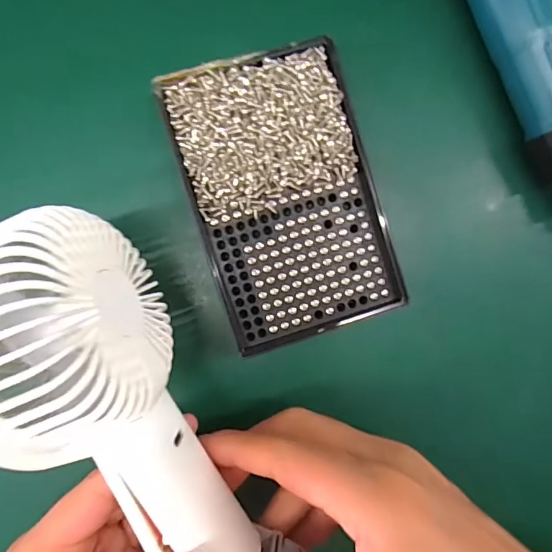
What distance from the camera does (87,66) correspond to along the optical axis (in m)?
0.348

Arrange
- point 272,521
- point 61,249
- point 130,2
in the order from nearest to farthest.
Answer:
point 61,249
point 272,521
point 130,2

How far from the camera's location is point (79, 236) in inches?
5.89

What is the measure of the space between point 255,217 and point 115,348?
0.099 meters

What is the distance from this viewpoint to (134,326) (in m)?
0.160

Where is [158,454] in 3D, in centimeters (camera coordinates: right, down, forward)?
(-4.3, 6.5, 15.9)

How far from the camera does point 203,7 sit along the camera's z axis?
1.182 feet

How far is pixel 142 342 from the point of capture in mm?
160

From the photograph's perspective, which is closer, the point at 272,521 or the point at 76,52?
the point at 272,521

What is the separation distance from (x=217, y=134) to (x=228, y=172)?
0.018m

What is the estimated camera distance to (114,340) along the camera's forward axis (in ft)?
0.488

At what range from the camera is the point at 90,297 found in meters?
0.142

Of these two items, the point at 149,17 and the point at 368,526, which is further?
the point at 149,17

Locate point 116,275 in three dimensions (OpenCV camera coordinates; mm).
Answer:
(-58, 0, 161)

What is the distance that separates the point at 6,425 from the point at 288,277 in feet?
0.441

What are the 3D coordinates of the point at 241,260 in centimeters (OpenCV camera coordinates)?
(-1.7, -0.8, 22.1)

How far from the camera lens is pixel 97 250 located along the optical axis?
0.156 m

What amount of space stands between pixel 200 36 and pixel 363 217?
250mm

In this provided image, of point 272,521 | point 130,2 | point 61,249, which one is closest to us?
point 61,249

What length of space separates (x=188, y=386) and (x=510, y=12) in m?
0.248

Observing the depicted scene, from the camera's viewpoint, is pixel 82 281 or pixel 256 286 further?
pixel 256 286

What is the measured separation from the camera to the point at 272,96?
0.685ft

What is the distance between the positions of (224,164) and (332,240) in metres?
0.065
